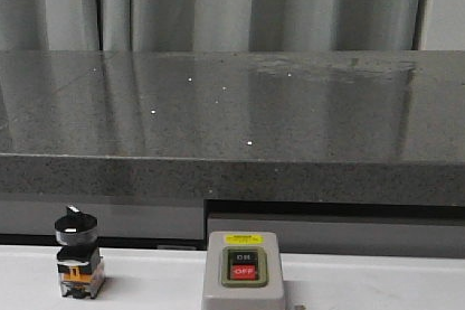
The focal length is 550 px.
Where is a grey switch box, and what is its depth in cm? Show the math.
Position in the image: (243, 296)
Edges: (203, 292), (284, 292)
Size in the image = 284 - 203 = 81 px
Real size ~ 5.5 cm
Distance from the camera = focal length * real size / size in the image = 550 * 5.5 / 81 = 37.3 cm
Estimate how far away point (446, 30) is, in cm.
100.7
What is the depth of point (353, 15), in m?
1.050
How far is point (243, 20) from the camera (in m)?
1.058
